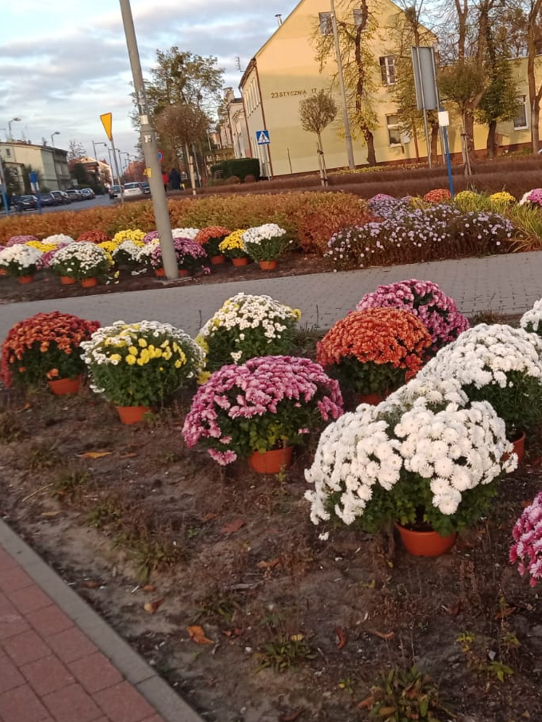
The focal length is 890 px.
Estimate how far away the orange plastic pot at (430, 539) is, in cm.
417.2
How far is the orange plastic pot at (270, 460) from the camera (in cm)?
535.9
